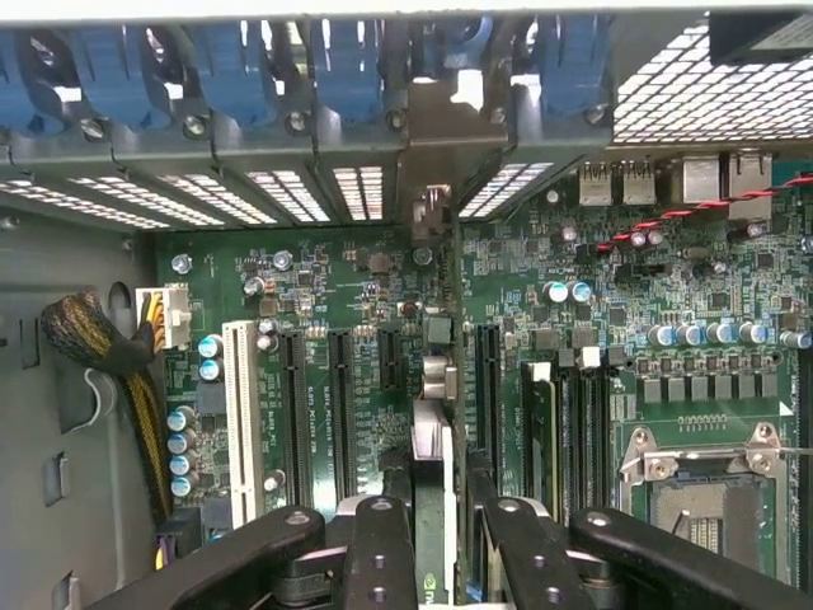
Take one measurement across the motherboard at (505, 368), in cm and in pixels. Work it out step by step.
Actual size ≈ 26.5 cm
Opposite edges: (189, 349), (797, 387)
Size in pixels = √((797 − 189)² + (387 − 349)²) = 609 px
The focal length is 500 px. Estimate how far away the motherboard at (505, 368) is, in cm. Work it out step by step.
Depth = focal length × actual size ÷ size in pixels = 500 × 26.5 ÷ 609 = 21.8 cm
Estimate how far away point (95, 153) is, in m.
0.099
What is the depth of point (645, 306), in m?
0.215
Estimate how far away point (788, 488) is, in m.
0.219
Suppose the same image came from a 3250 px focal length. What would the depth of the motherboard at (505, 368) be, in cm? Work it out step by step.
Depth = focal length × actual size ÷ size in pixels = 3250 × 26.5 ÷ 609 = 141.4 cm
